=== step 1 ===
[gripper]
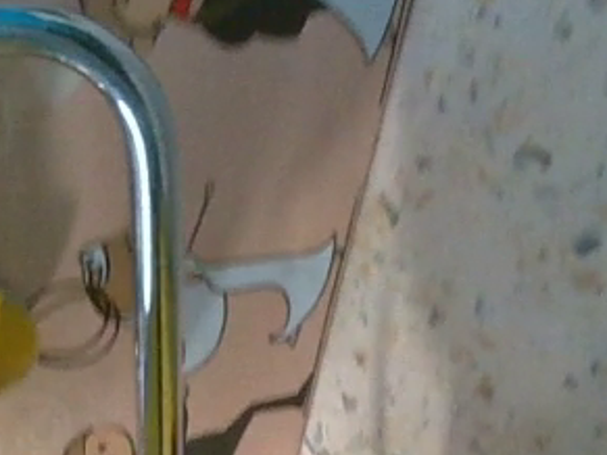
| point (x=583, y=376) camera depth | 3 inches |
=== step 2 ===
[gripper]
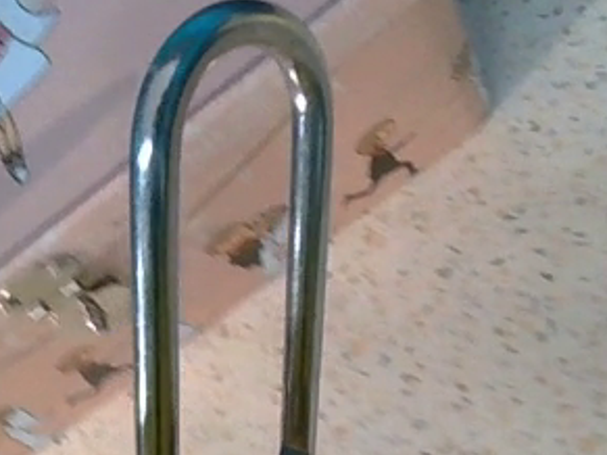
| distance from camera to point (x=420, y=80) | 8 inches |
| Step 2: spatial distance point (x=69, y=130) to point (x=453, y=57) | 4 inches |
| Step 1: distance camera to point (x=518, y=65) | 3 inches |
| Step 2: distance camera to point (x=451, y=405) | 9 inches |
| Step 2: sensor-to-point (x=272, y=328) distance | 10 inches |
